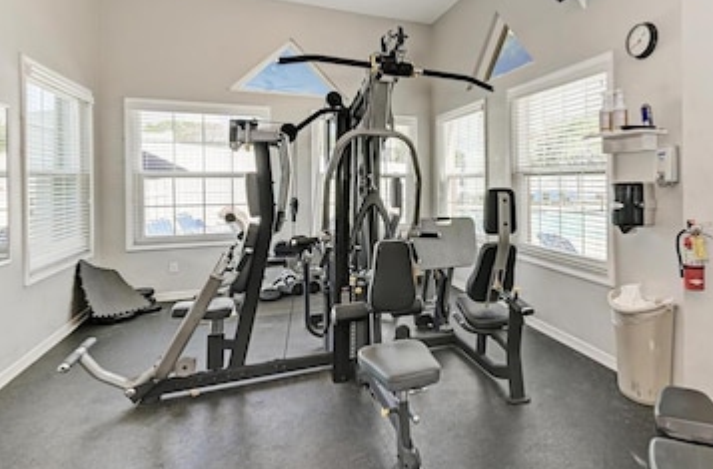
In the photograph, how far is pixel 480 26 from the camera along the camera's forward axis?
15.3 ft

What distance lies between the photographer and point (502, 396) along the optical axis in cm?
288

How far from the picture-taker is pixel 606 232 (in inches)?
123

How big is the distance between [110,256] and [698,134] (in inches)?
225

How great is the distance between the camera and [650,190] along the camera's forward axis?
2.53 meters

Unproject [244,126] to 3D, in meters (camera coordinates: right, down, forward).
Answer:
(-0.67, -0.74, 3.21)

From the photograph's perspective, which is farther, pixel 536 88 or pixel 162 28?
pixel 162 28

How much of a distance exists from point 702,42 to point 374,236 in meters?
2.55

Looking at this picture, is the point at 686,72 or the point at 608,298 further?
the point at 608,298

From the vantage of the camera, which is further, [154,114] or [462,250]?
[154,114]

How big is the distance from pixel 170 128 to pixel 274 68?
1.35 m

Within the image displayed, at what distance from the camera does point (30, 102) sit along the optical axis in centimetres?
405

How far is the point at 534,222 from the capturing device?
4070mm

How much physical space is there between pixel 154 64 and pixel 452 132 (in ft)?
11.4

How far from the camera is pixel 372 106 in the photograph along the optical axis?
10.3 feet

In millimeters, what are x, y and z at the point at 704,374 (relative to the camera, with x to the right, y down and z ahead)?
(1997, 810, 2344)

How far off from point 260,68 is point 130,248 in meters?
2.46

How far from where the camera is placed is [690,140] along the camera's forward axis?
2220 millimetres

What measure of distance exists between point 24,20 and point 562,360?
4705 millimetres

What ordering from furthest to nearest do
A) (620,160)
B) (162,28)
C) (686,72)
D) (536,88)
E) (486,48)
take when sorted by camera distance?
1. (162,28)
2. (486,48)
3. (536,88)
4. (620,160)
5. (686,72)

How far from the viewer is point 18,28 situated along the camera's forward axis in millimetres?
3805

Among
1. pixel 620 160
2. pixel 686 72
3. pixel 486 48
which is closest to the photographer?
pixel 686 72

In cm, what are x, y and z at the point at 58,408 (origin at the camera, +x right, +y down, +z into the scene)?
(-167, 99, 340)
